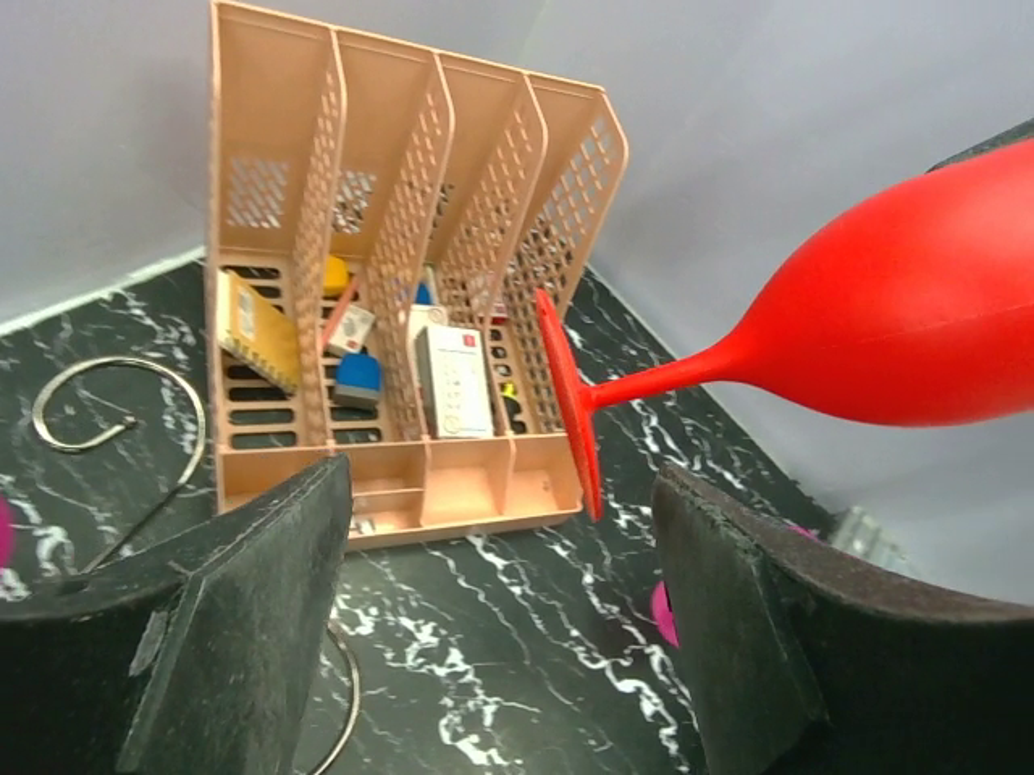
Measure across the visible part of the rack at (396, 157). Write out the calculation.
True span ~ 41.0 cm
Opposite edges: (358, 547), (424, 47)
Apparent span = sqrt((424 - 358)**2 + (547 - 47)**2) = 504 px
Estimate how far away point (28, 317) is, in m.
0.545
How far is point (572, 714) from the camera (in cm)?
56.3
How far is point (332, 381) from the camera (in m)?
0.617
